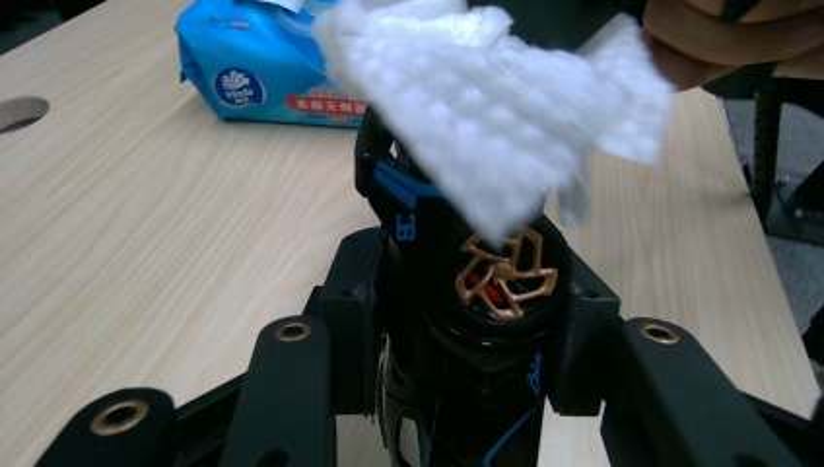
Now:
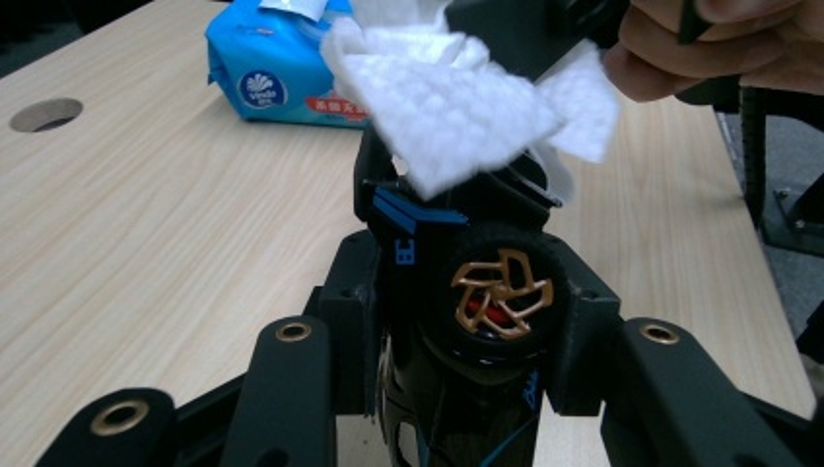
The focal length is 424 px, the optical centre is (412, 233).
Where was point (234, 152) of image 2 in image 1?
[210, 155]
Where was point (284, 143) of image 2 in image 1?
[264, 144]
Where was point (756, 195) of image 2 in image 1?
[766, 191]
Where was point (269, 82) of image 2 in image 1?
[245, 80]
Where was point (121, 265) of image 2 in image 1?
[86, 282]
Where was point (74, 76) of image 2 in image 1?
[41, 74]
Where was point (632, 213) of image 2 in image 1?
[634, 215]
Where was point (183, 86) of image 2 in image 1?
[158, 83]
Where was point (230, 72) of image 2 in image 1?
[203, 70]
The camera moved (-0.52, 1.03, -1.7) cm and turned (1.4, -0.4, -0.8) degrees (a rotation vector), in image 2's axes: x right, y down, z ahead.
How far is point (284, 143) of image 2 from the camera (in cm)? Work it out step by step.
Same point in image 1: (264, 144)
Lens distortion: small
With the camera's turn undone = (264, 144) rotated by (-1.4, 0.4, 0.8) degrees = (269, 153)
Disparity in x = 269 - 284 = -15 px
Pixels from centre = 269 - 412 = -143 px
Depth = (focal length × move right - pixels from centre × move ahead) / disparity = (424 × (-0.52) - (-143) × (-1.7)) / (-15) = (-220.48 - 243.1) / (-15) = -463.58 / (-15) = 30.9 cm
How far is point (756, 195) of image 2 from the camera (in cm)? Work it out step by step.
Same point in image 1: (766, 191)
Lens distortion: small
With the camera's turn undone = (766, 191) rotated by (-1.4, 0.4, 0.8) degrees = (771, 206)
Disparity in x = 771 - 756 = 15 px
Pixels from centre = 771 - 412 = 359 px
Depth = (focal length × move right - pixels from centre × move ahead) / disparity = (424 × (-0.52) - 359 × (-1.7)) / 15 = (-220.48 - (-610.3)) / 15 = 389.82 / 15 = 26.0 cm
